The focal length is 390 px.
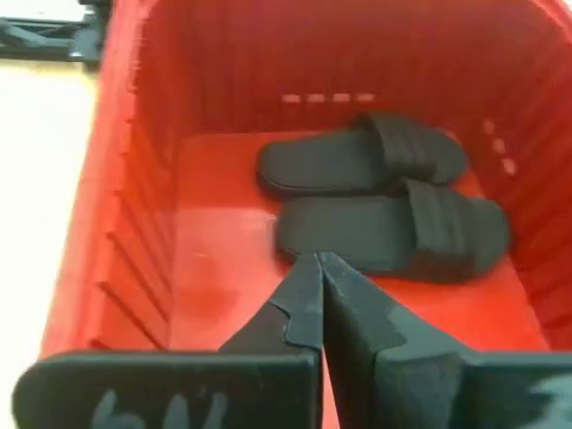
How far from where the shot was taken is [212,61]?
43.2 cm

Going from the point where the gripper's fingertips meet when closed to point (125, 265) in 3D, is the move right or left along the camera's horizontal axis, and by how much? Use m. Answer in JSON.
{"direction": "left", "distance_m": 0.113}

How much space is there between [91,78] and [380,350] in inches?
25.12

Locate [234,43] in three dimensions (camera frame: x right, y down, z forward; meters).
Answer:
(-0.057, -0.186, 0.420)

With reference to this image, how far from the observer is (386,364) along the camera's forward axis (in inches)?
2.18

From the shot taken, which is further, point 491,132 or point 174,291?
point 491,132

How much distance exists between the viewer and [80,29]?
59.4 cm

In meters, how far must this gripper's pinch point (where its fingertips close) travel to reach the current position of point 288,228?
0.314

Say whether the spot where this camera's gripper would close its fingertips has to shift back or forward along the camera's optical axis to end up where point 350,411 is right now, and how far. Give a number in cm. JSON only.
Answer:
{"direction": "back", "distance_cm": 4.1}

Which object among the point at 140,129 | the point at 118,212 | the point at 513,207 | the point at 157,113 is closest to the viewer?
the point at 118,212

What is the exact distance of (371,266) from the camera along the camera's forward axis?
41.2cm

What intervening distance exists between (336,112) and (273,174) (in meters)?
0.131

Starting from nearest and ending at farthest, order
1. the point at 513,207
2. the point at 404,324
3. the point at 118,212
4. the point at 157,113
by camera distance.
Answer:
the point at 404,324 < the point at 118,212 < the point at 157,113 < the point at 513,207

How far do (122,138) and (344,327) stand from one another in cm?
24.7

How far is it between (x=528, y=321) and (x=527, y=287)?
0.036 m

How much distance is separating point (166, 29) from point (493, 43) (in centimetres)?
35.9

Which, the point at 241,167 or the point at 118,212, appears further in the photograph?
the point at 241,167

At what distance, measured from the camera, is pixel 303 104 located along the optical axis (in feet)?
1.632

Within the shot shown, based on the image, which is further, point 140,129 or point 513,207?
point 513,207

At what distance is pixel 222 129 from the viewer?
50.9 centimetres

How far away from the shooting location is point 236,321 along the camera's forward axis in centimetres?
38.1

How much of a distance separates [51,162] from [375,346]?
52.8 cm

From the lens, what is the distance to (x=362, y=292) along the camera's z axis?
0.081 m

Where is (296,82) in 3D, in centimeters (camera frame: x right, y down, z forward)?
(1.2, -16.0, 47.0)

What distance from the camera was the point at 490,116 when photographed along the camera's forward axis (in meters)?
0.482

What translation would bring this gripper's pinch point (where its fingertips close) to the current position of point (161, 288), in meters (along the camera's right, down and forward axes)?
(-0.117, 0.047, 0.228)

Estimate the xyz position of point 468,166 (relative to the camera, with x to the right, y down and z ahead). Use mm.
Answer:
(243, -64, 520)
